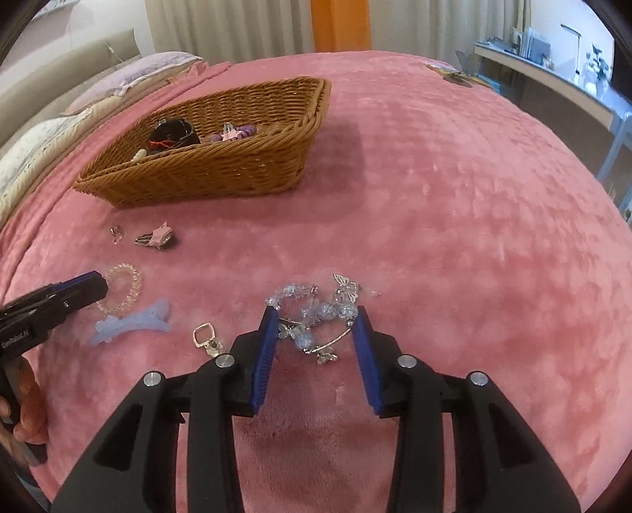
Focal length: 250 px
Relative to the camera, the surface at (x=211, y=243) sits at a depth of 6.6 in.
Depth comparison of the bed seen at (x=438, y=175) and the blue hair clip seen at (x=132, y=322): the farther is the bed.
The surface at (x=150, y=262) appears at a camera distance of 6.4 in.
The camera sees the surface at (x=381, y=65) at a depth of 23.7 in.
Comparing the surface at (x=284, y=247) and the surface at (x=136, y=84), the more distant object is the surface at (x=136, y=84).
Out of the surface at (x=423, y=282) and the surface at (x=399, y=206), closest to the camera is the surface at (x=423, y=282).
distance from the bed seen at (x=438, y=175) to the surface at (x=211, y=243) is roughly 7.7 in
